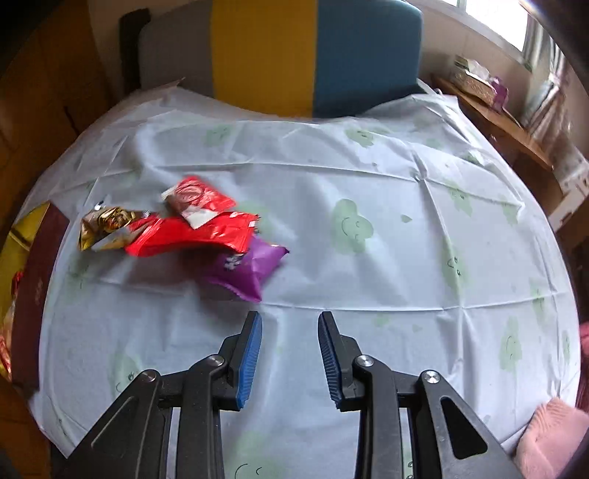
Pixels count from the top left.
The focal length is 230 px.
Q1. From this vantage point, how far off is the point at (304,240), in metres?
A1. 0.208

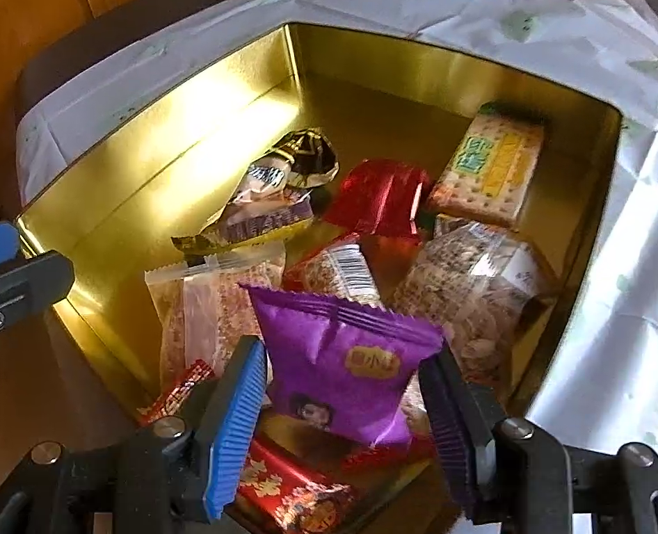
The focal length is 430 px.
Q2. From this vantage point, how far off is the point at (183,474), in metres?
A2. 0.072

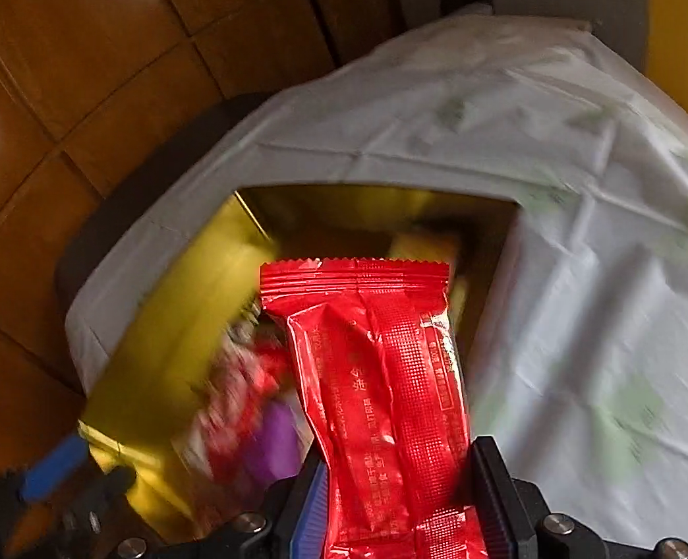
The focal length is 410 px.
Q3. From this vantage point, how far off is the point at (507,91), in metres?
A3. 0.398

